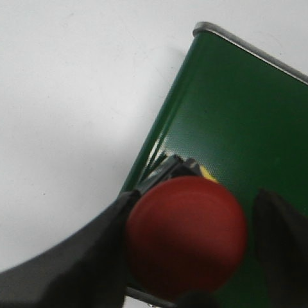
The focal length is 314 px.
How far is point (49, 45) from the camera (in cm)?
23.4
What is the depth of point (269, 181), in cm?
19.2
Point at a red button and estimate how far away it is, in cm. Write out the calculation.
Position in the image: (187, 234)
Edge pixels: (128, 250), (244, 221)
Size in pixels = √((244 - 128)² + (250 - 221)²) = 120 px
Actual size ≈ 3.9 cm
Depth = focal length · actual size / size in pixels = 314 · 3.9 / 120 = 10.2 cm
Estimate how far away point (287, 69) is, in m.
0.197
